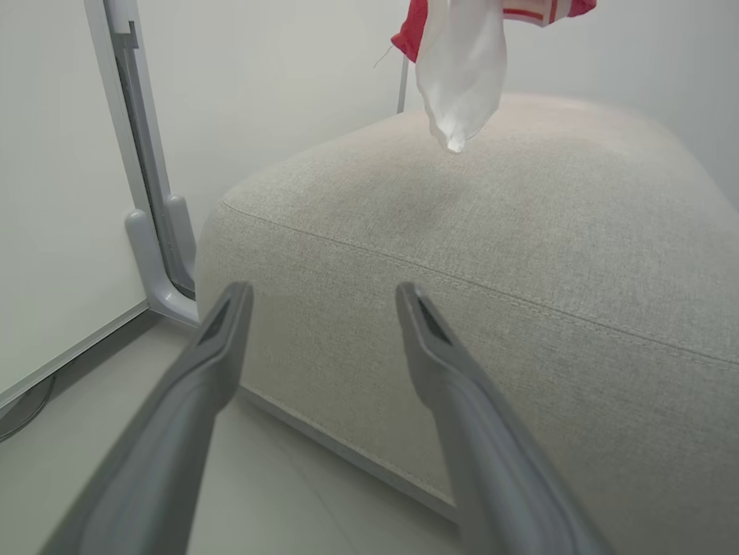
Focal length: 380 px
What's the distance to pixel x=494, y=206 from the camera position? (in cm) Its depth is about 33.9 centimetres.
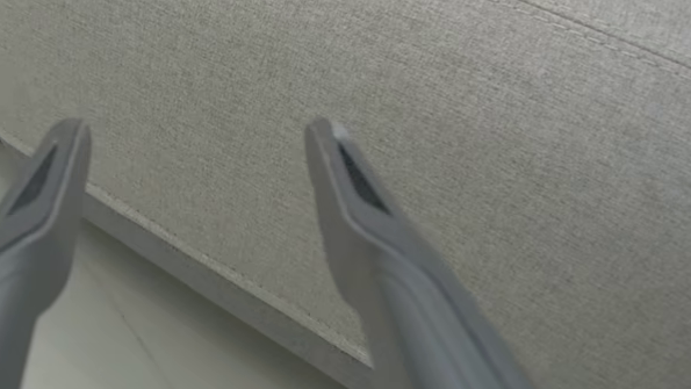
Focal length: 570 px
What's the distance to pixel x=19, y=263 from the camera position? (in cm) Its depth is about 7.1 centimetres.
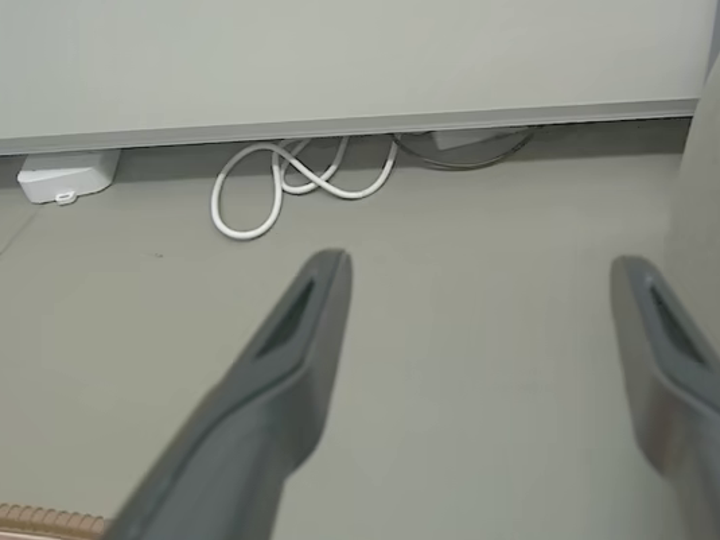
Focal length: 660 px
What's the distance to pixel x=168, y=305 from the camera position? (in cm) Its depth is about 65.9 centimetres.
